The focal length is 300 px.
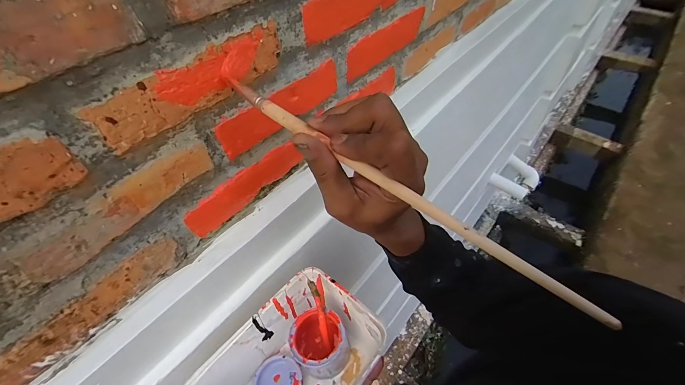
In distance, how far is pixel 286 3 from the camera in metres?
0.27

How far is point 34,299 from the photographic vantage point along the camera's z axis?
8.57 inches

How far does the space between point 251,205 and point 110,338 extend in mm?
172

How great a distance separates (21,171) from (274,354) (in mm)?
281

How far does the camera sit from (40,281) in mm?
212

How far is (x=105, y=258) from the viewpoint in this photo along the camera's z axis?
24.5 cm

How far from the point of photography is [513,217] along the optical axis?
1.77m

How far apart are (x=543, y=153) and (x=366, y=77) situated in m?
2.15

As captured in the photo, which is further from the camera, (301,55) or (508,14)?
(508,14)

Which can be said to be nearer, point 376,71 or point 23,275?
point 23,275

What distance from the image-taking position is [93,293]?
0.24 m

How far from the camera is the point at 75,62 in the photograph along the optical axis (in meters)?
0.17

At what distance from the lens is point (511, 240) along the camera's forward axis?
73.08 inches

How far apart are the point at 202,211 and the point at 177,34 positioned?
0.15 metres

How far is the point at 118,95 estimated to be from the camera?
20.2 cm

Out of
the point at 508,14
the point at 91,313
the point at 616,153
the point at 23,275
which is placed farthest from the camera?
the point at 616,153

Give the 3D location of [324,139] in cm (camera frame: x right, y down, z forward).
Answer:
(-1.3, -3.7, 21.0)

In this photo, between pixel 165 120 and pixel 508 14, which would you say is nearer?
pixel 165 120

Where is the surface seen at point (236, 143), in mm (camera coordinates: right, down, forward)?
(-103, -48, 293)

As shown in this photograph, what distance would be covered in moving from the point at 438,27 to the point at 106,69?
45.6 centimetres

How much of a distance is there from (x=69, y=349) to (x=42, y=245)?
0.345 ft

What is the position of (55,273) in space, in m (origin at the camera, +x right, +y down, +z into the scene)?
(-0.207, 0.058, 0.217)

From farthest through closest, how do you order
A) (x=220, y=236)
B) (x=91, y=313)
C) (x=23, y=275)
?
(x=220, y=236) > (x=91, y=313) > (x=23, y=275)
